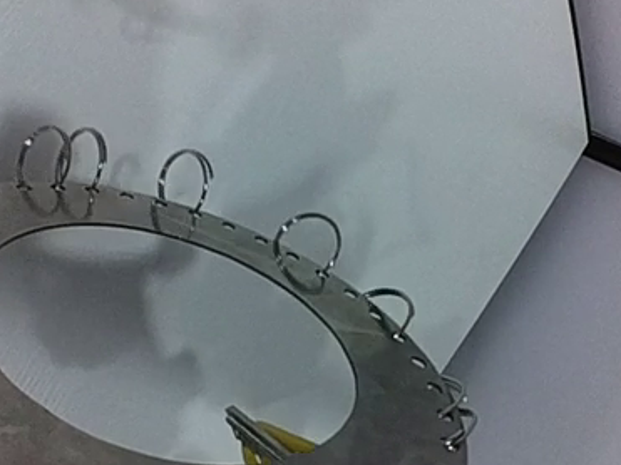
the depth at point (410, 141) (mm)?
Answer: around 495 mm
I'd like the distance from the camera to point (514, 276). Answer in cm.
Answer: around 82.1 cm
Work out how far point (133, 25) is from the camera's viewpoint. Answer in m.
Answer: around 0.280 m
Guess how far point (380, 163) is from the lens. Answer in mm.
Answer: around 478 mm
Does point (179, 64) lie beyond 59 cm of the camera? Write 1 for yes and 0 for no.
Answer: 0
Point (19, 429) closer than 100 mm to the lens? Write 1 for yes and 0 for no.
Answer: 1
